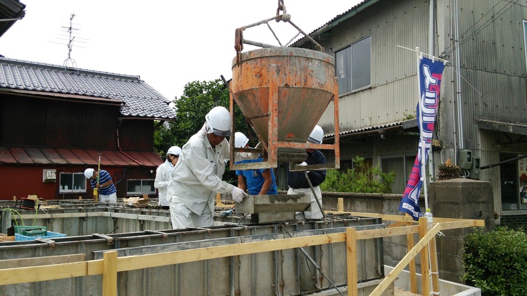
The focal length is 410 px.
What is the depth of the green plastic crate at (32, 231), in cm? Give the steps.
Edges: (14, 230), (46, 231)
Physical span ≈ 39.4 cm
Span in pixels = √((46 - 14)² + (231 - 230)²) = 32 px
Depth = focal length × physical span / span in pixels = 410 × 39.4 / 32 = 504.8 cm
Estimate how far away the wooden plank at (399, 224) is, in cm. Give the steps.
Edges: (387, 225), (409, 223)
Physical span ≈ 35.6 cm
Span in pixels = √((409 - 387)² + (225 - 223)²) = 22 px
Depth = focal length × physical span / span in pixels = 410 × 35.6 / 22 = 663.5 cm
